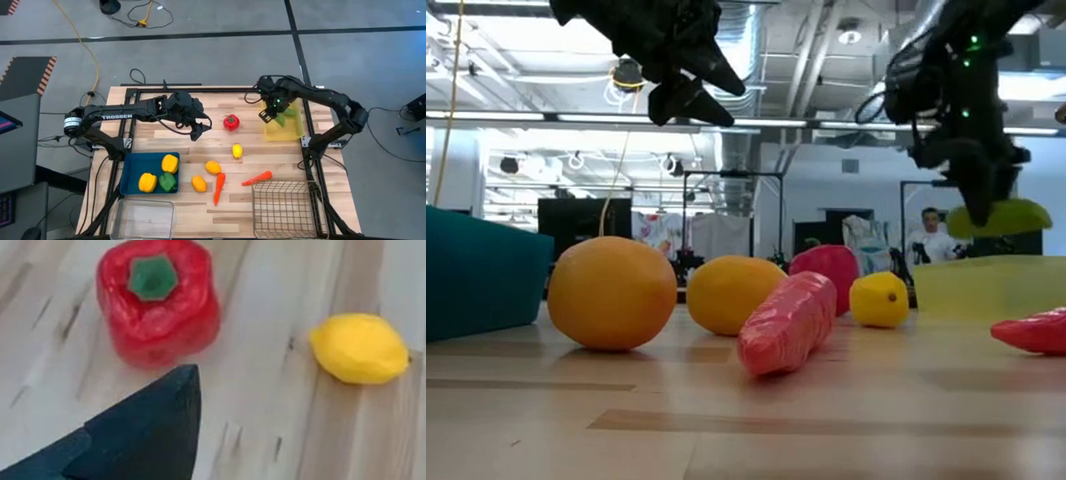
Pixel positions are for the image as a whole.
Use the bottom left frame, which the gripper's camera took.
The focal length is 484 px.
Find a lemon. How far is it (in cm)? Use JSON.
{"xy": [359, 349], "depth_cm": 32.2}
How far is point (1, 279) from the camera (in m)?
0.342
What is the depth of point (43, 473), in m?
0.061
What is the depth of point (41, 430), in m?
0.296
